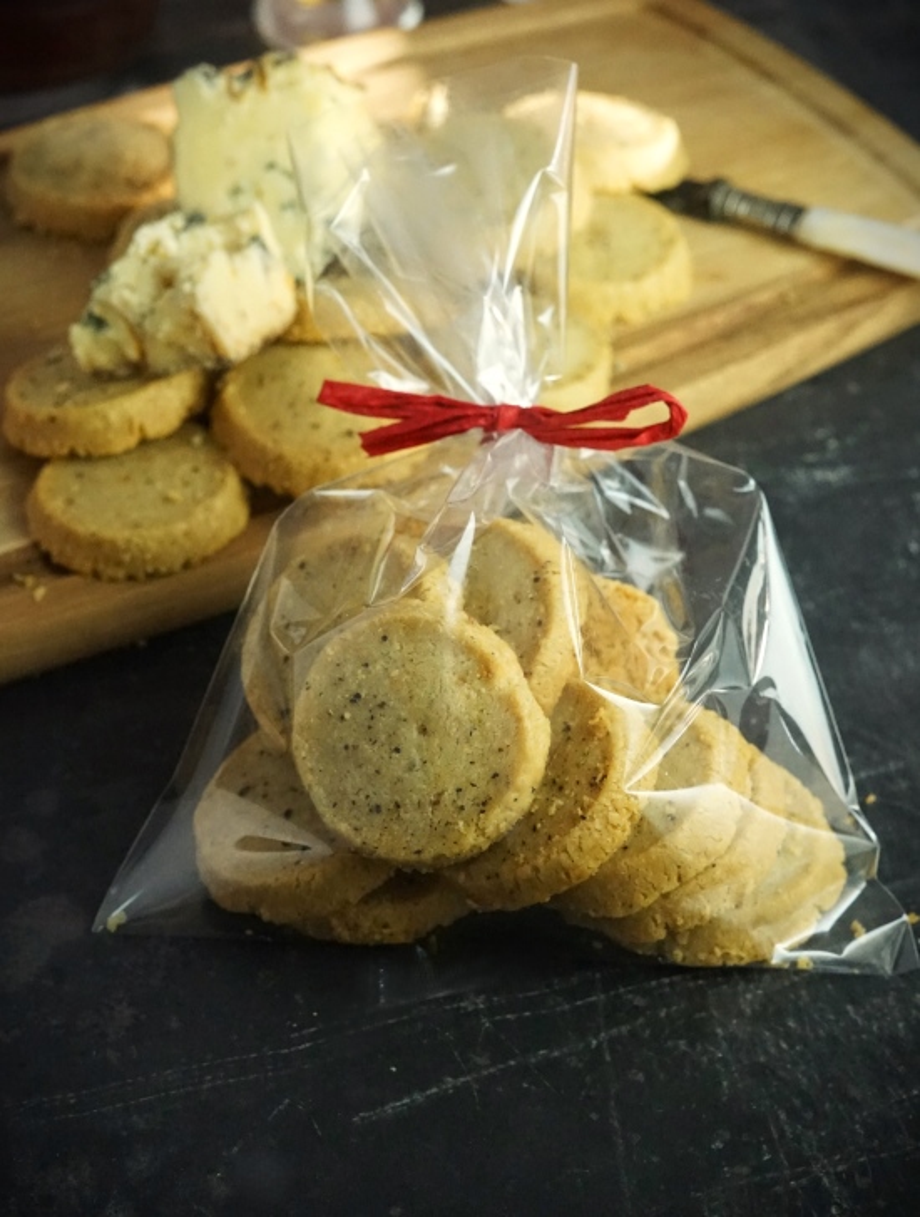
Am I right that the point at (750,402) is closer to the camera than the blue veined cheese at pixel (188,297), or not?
no
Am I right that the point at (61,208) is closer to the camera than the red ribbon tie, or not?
no
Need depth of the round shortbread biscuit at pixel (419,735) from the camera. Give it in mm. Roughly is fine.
approximately 419 mm
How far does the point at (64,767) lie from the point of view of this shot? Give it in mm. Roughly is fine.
approximately 479 mm
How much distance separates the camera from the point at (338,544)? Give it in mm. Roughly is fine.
approximately 459 mm
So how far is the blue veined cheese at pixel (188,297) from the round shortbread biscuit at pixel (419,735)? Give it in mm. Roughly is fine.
approximately 139 mm
